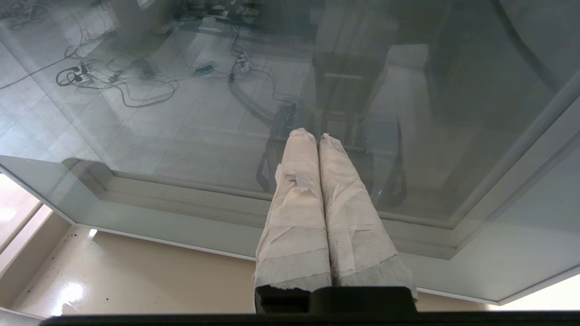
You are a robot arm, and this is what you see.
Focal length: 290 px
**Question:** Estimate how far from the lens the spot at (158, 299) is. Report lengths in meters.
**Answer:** 0.248 m

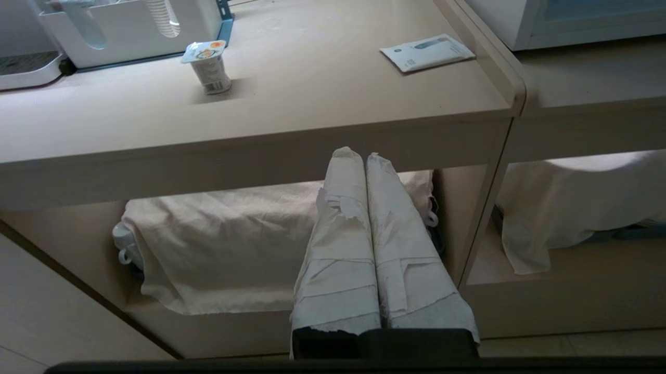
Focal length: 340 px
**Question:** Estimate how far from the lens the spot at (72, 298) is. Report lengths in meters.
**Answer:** 0.737 m

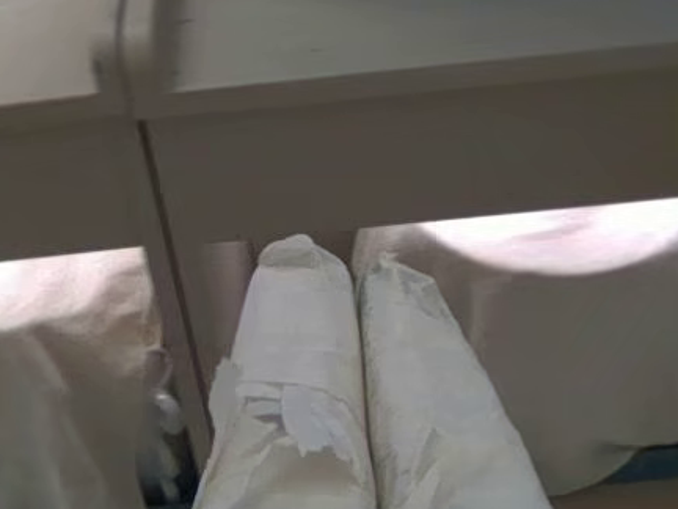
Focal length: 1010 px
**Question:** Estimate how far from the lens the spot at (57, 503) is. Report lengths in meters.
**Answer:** 0.795 m

